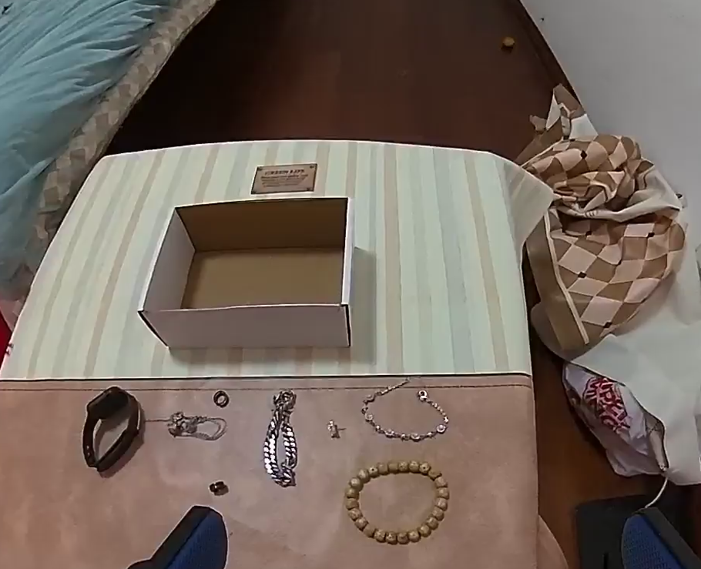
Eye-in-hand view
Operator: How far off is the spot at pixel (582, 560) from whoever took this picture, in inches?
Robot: 25.2 inches
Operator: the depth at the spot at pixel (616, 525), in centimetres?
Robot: 66.7 centimetres
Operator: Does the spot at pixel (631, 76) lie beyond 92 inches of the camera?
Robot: no
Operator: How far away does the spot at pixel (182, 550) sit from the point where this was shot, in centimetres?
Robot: 8.3 centimetres
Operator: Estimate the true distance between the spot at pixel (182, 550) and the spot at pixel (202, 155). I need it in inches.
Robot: 23.0 inches
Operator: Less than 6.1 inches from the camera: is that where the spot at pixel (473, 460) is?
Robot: no
